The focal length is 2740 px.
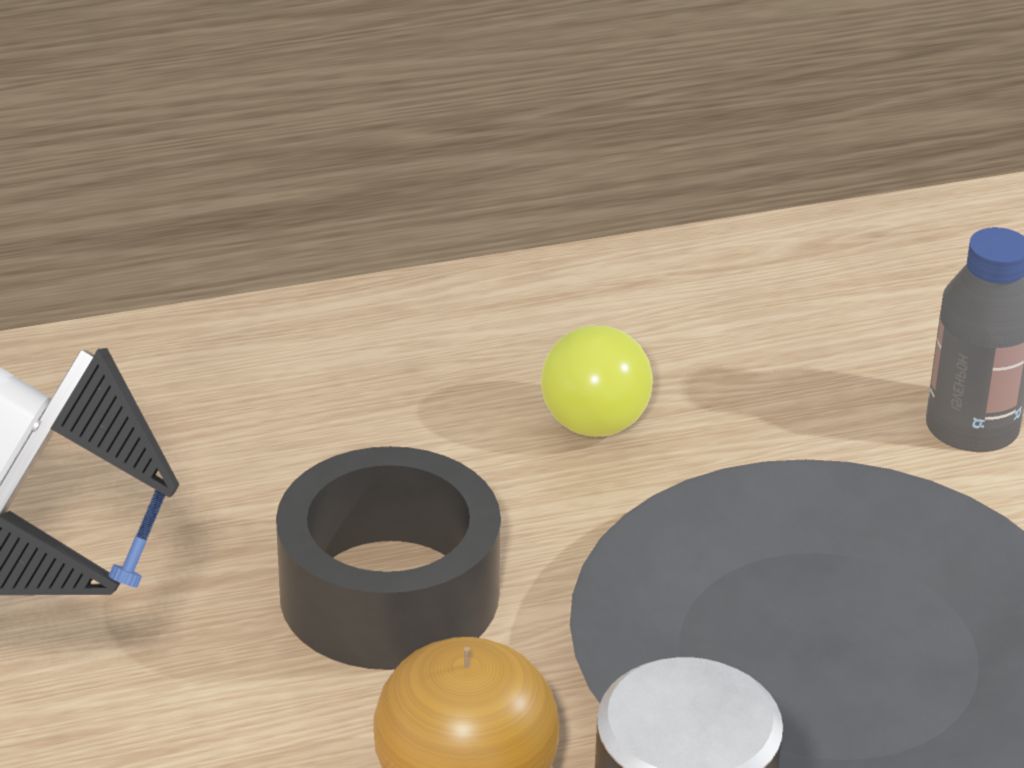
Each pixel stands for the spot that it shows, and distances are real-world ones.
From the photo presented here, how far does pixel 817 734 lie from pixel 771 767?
154 millimetres

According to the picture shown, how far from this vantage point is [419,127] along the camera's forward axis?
284.3cm

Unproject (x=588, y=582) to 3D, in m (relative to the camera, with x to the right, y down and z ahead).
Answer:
(0.036, 0.093, 1.287)

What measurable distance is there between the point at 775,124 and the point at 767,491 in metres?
1.55

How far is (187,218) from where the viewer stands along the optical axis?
2704mm

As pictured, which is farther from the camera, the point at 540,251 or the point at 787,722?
the point at 540,251

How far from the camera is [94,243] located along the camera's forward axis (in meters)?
2.67

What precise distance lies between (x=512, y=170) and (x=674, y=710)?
172.5cm

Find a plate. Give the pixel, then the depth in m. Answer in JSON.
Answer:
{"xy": [825, 608], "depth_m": 1.299}

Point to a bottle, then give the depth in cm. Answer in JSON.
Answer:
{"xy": [981, 347], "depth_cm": 136.0}

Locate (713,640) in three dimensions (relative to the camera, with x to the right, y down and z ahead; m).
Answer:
(0.094, 0.120, 1.280)

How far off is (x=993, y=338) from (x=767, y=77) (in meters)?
1.61

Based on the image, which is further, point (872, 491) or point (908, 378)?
point (908, 378)

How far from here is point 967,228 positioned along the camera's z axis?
61.39 inches

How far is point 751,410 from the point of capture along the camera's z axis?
1424 mm

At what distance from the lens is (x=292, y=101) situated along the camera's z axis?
113.33 inches

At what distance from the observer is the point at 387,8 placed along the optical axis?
119.46 inches

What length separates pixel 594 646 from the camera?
1255 millimetres
